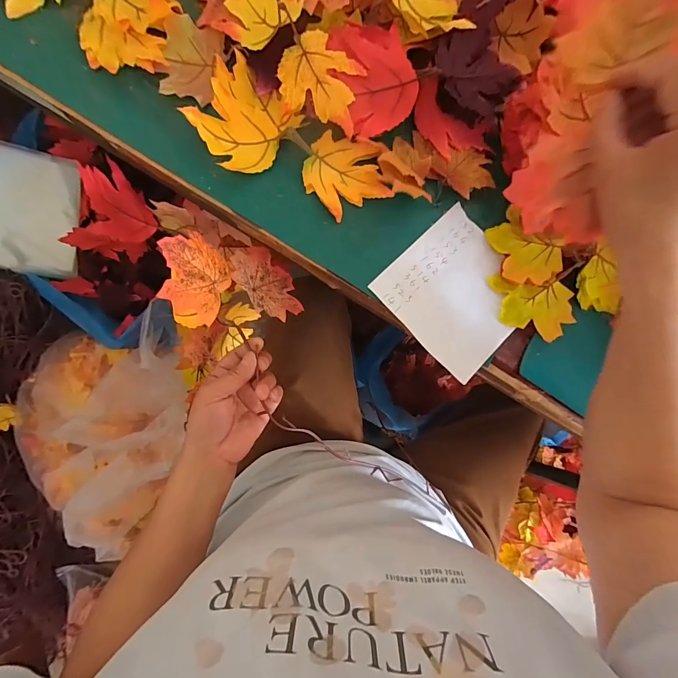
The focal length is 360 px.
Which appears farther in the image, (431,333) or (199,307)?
(431,333)

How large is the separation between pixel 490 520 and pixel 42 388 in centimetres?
86.8

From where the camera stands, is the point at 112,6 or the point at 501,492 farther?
the point at 501,492

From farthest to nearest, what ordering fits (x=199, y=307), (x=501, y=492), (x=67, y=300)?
(x=67, y=300) > (x=501, y=492) > (x=199, y=307)

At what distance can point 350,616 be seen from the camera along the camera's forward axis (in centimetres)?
22.4

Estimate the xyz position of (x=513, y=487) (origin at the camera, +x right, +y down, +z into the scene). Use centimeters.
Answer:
(28.6, 24.2, 58.4)

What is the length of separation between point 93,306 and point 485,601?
2.681ft

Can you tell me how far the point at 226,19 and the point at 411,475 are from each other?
0.56 m

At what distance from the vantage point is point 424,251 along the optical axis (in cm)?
38.0

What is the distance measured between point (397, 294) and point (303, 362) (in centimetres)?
23.1

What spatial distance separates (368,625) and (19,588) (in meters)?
0.96

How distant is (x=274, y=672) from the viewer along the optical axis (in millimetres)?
187

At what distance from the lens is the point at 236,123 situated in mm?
358

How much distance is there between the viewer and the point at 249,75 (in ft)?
1.20

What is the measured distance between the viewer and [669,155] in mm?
206

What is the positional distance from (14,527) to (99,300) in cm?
59.7

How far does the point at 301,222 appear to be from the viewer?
1.193 feet

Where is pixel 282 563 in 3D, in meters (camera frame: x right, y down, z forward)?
(-0.040, 0.158, 0.251)

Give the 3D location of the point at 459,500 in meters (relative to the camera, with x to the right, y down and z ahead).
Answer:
(0.183, 0.245, 0.543)

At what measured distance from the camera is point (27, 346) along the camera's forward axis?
0.77 meters

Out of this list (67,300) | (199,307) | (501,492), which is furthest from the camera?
(67,300)

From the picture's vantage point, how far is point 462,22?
36.0 cm

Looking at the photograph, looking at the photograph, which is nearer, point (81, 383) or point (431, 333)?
point (431, 333)
